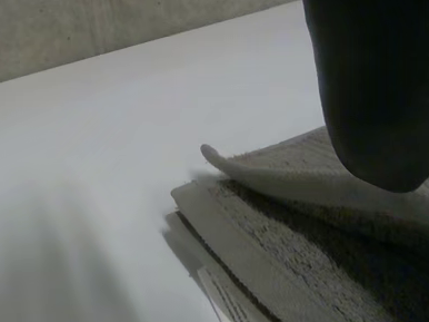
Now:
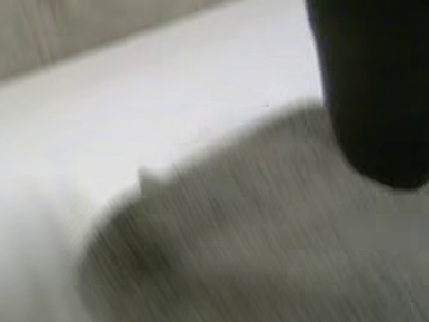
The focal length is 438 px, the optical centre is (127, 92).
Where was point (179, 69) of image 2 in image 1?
[235, 63]
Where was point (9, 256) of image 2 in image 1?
[64, 224]
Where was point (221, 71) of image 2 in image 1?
[280, 68]
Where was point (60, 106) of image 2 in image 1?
[113, 90]
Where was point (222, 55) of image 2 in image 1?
[280, 52]
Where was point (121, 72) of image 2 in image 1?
[175, 63]
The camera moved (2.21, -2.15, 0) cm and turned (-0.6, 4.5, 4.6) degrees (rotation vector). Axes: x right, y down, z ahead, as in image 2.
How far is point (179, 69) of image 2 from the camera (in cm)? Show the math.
Match in image 1: (235, 63)
Lens distortion: small
With the camera's turn undone = (235, 63) rotated by (0.6, -4.5, -4.6) degrees = (196, 52)
Shift in x = 196 - 179 = 17 px
Pixels from centre = 196 - 127 = 69 px
Depth = (focal length · move right - pixels from centre · move ahead) / shift = (438 · 2.21 - 69 · 0) / 17 = (967.98 - 0) / 17 = 967.98 / 17 = 56.9 cm
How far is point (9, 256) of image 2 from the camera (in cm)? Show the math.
Match in image 1: (64, 224)
Lens distortion: small
With the camera's turn undone = (64, 224) rotated by (0.6, -4.5, -4.6) degrees = (40, 227)
Shift in x = 40 - 9 = 31 px
Pixels from centre = 40 - 127 = -87 px
Depth = (focal length · move right - pixels from centre · move ahead) / shift = (438 · 2.21 - (-87) · 0) / 31 = (967.98 - 0) / 31 = 967.98 / 31 = 31.2 cm
